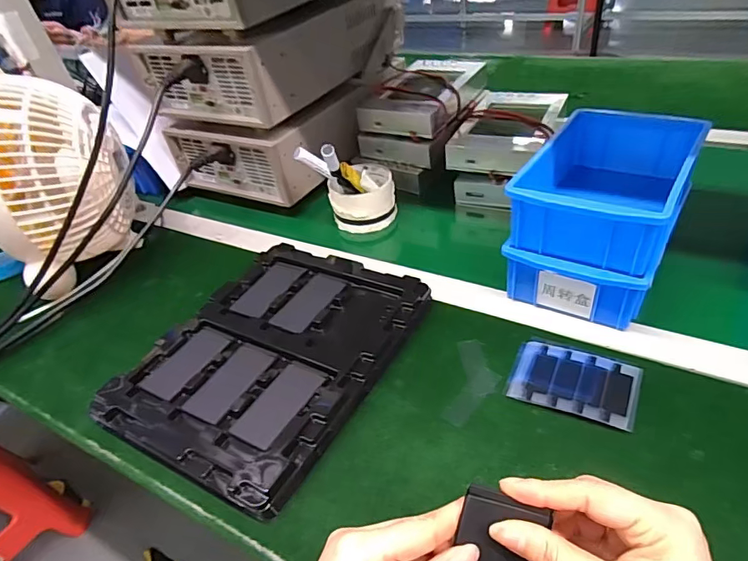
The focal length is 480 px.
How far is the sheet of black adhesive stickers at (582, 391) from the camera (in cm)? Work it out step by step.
Edges: (514, 365), (637, 401)
Real size ≈ 11.1 cm
Size in the image = √((637 - 514)² + (401 - 365)²) = 128 px
Distance from the camera = focal length × real size / size in the image = 480 × 11.1 / 128 = 41.6 cm
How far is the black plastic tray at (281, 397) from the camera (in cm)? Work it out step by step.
Edges: (340, 257), (177, 473)
Real size ≈ 26.4 cm
Size in the image = √((340 - 177)² + (473 - 257)²) = 271 px
Distance from the camera = focal length × real size / size in the image = 480 × 26.4 / 271 = 46.8 cm
